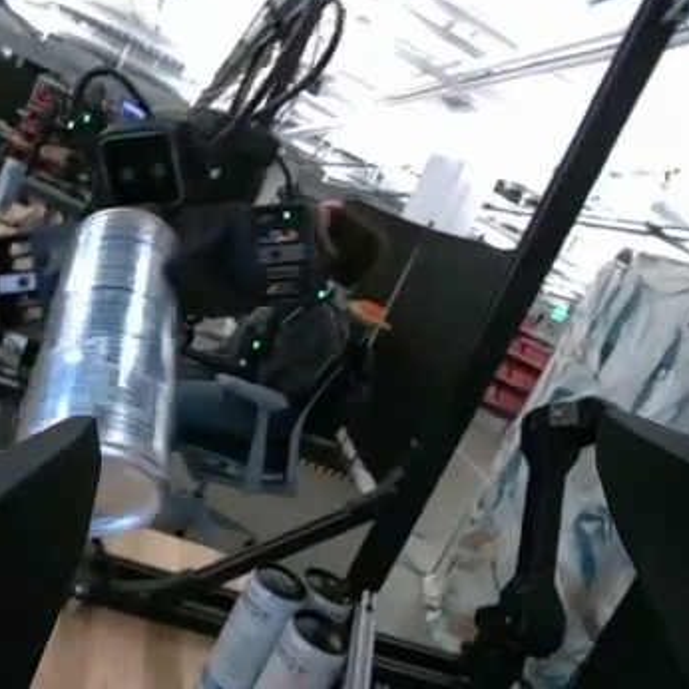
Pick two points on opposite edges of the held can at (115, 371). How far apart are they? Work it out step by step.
True span ≈ 4.9 cm
Opposite edges: (38, 359), (175, 381)
Span in the image = √((175 − 38)² + (381 − 359)²) = 139 px
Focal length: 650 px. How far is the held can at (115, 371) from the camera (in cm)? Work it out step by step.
Distance = focal length × true span ÷ span in the image = 650 × 4.9 ÷ 139 = 22.9 cm
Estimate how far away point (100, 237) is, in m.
0.281
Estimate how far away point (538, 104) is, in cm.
475.6
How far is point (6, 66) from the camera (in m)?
4.971
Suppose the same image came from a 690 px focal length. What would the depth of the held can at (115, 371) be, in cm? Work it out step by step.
Distance = focal length × true span ÷ span in the image = 690 × 4.9 ÷ 139 = 24.3 cm
